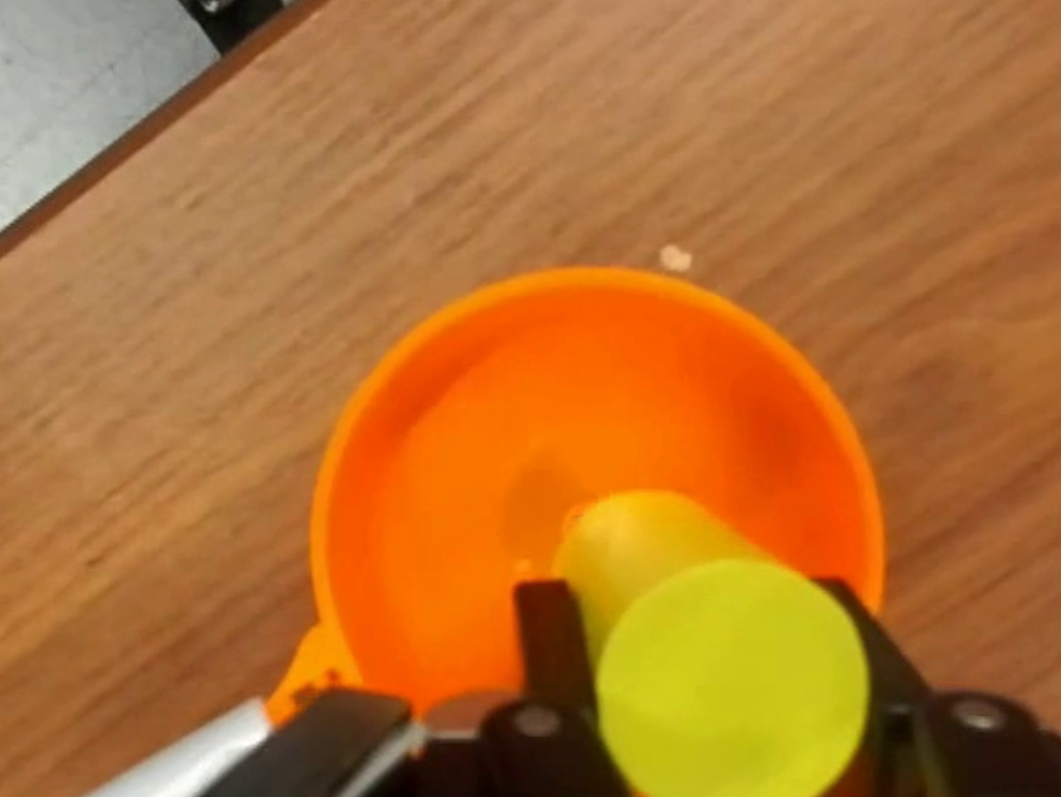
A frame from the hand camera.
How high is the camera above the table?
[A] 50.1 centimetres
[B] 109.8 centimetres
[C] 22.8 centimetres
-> [C]
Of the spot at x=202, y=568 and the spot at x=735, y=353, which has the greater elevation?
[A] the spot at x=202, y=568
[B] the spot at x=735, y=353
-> [B]
